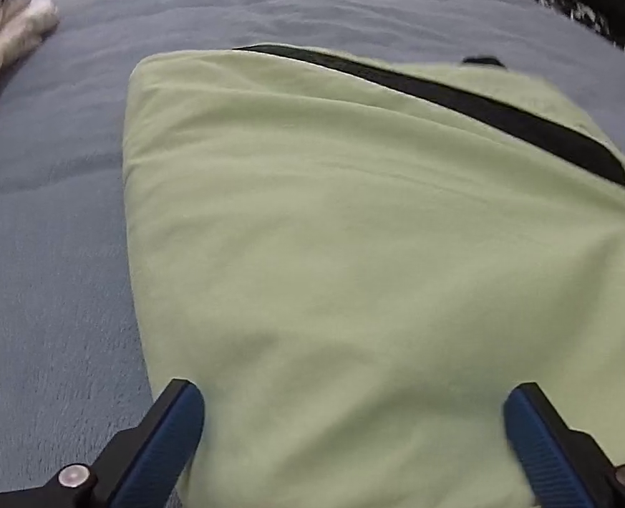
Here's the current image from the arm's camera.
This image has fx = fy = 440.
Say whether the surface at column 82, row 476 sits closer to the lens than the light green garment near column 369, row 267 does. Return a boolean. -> true
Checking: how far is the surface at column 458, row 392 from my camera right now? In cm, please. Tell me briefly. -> I'd estimate 11.2 cm.
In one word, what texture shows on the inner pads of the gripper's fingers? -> Ridged
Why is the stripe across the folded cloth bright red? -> It isn't red; it's black.
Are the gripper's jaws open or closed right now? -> The gripper is open, with its two jaws spread wide apart.
